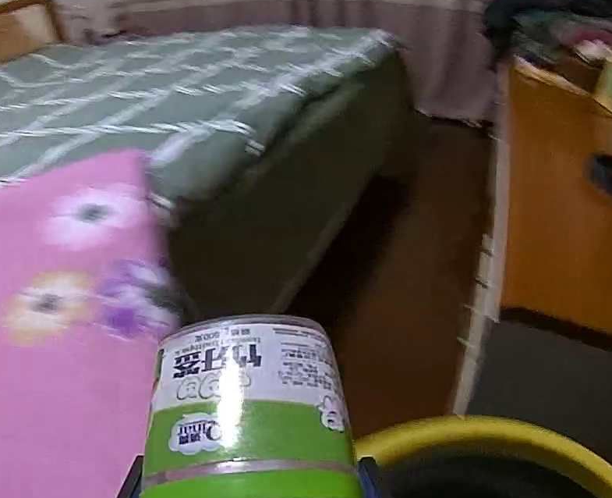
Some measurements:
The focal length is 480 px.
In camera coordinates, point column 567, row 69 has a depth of 144.5cm.
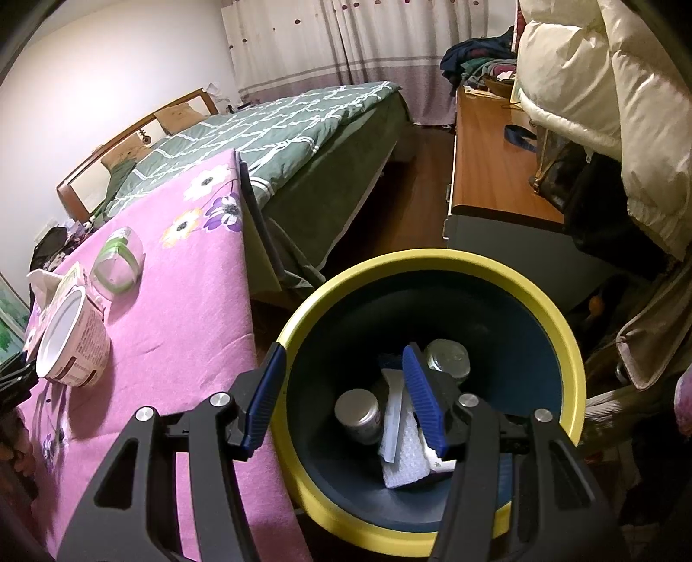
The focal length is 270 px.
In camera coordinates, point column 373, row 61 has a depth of 196.0cm.
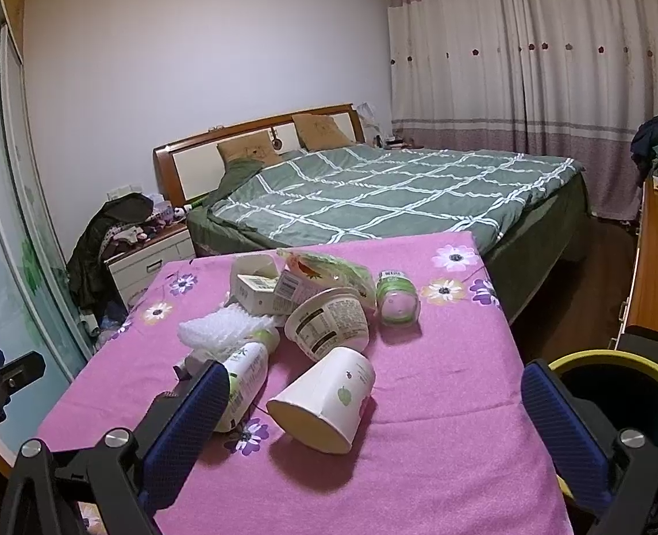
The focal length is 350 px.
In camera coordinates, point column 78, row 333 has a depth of 147.4cm.
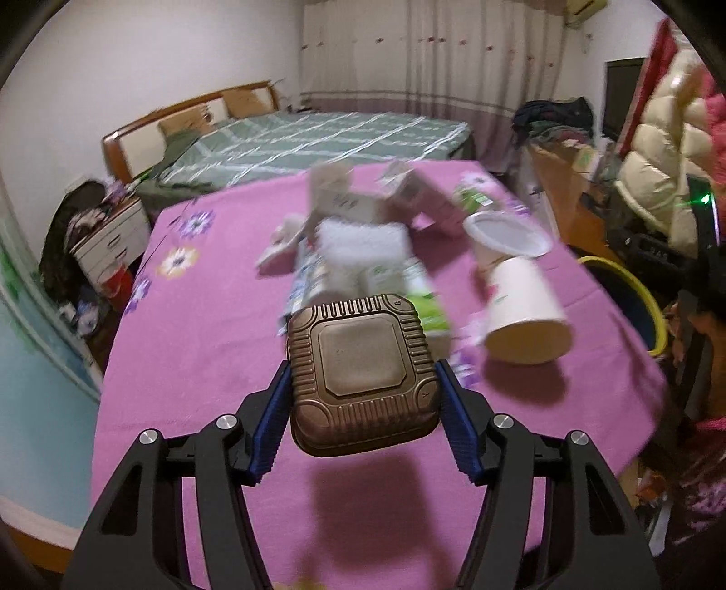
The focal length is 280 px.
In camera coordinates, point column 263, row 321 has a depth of 25.1cm.
